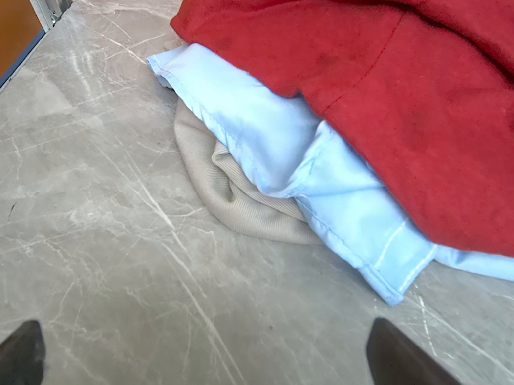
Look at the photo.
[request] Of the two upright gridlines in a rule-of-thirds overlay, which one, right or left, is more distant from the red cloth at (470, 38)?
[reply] left
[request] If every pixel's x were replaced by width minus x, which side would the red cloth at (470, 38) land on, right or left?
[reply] left
